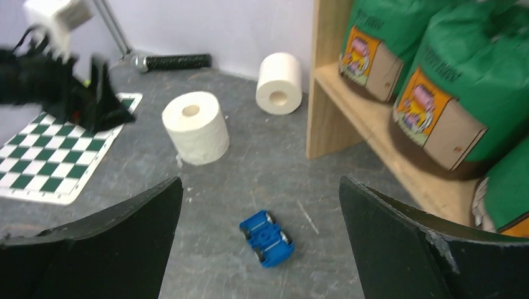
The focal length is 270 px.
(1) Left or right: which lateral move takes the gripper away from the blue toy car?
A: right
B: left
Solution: B
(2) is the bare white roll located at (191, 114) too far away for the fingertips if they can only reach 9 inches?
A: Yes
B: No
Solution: A
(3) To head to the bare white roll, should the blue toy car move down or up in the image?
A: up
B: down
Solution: A
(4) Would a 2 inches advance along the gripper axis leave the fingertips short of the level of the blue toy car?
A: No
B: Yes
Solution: B
